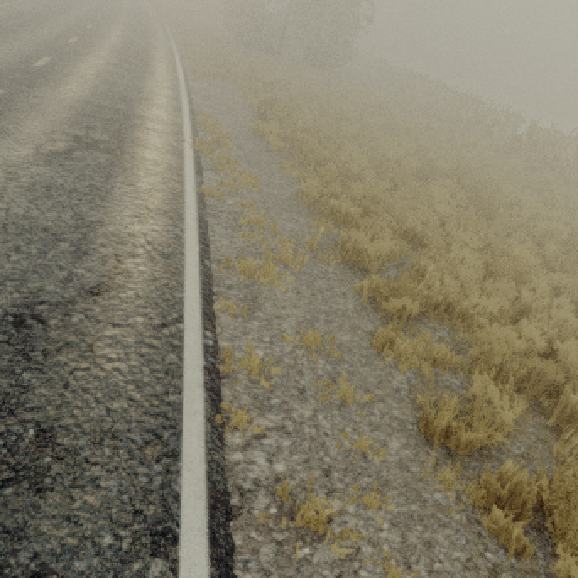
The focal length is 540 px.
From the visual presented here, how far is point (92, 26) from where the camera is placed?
83.6 ft

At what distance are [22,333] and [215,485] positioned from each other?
2.19 meters

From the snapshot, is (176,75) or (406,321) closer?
(406,321)

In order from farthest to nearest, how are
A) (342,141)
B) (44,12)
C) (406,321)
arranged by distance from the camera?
1. (44,12)
2. (342,141)
3. (406,321)

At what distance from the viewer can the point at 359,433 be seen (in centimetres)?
489

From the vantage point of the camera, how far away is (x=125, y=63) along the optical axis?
18.6 meters

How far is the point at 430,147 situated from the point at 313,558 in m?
16.6

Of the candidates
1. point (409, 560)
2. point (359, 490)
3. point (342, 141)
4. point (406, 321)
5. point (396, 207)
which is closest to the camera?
point (409, 560)

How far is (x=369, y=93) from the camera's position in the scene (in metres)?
27.7

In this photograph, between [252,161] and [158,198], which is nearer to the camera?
[158,198]

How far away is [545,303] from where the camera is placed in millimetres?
7876

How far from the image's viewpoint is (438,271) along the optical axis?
830 centimetres

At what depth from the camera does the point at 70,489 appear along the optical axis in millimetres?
3736

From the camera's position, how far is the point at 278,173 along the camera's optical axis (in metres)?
11.7

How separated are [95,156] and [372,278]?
206 inches

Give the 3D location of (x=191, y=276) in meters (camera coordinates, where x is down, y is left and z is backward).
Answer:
(-0.17, 1.08, -6.56)

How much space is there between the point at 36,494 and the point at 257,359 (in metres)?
2.13

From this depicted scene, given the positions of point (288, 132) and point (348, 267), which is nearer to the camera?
point (348, 267)

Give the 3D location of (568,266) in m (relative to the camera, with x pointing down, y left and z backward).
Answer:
(-0.41, -5.09, -9.16)

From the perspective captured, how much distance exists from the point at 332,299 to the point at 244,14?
30.9m

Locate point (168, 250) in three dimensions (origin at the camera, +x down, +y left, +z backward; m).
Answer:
(-0.50, 1.44, -6.99)

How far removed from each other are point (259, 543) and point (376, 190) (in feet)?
25.5

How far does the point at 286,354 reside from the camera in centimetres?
578
